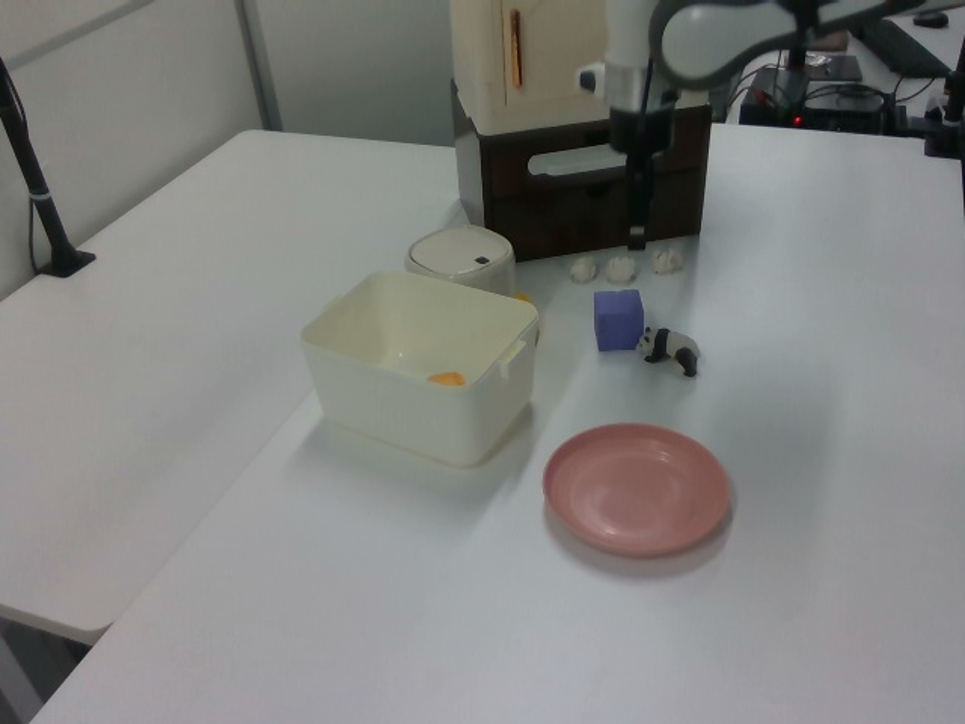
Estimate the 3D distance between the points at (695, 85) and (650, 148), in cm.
15.3
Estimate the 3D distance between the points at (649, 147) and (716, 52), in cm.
19.3
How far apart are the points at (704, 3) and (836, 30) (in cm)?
12.1
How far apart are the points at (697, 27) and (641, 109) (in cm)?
16.5
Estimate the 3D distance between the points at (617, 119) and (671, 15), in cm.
18.8
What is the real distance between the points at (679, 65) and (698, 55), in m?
0.02
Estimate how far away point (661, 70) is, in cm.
92.9
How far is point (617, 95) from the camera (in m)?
1.03
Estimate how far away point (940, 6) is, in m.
0.83
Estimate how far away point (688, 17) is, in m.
0.87
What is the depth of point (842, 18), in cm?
83.3
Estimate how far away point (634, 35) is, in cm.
98.7
